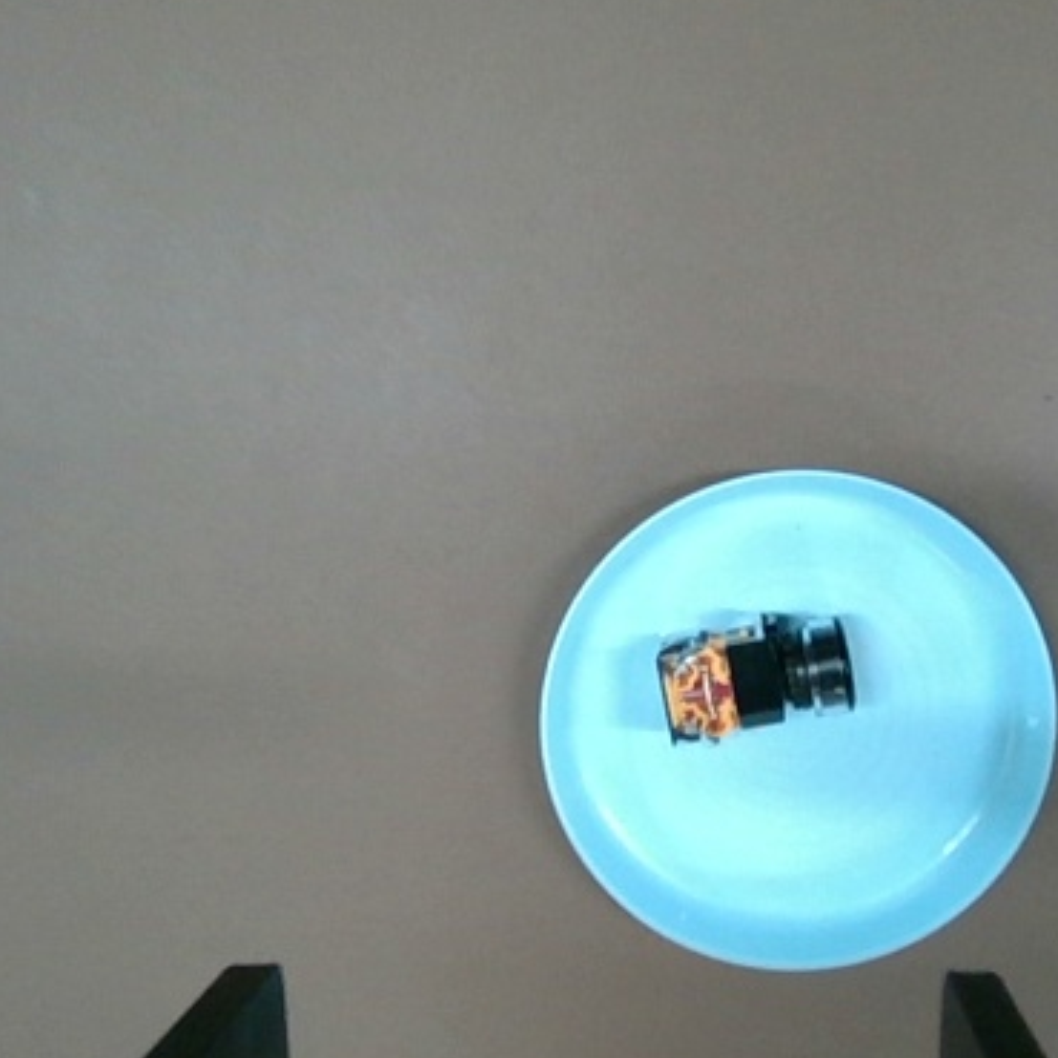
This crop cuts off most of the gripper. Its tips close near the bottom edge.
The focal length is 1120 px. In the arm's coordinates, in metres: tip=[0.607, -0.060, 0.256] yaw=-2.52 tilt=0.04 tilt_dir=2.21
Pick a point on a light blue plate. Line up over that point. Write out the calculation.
Light blue plate: at (818, 841)
Going straight down, the gripper lands at: (655, 690)
Offset right in the image ~ 0.061 m
Offset up in the image ~ -0.061 m
Image right, in the arm's axes = (cos(yaw), sin(yaw)) = (cos(-2.52), sin(-2.52)) = (-0.813, -0.582)
Image up, in the arm's axes = (-sin(yaw), cos(yaw)) = (0.582, -0.813)
Move = offset right * image right + offset up * image up = 0.061 * (-0.813, -0.582) + (-0.061) * (0.582, -0.813) = (-0.085, 0.014) m
New position = tip + move = (0.607, -0.060) + (-0.085, 0.014) = (0.522, -0.046) m
Distance to move = sqrt((-0.085)**2 + 0.014**2) = 0.086 m
Lined up before moving (within 0.02 m)? 0.086 >= 0.02, so no
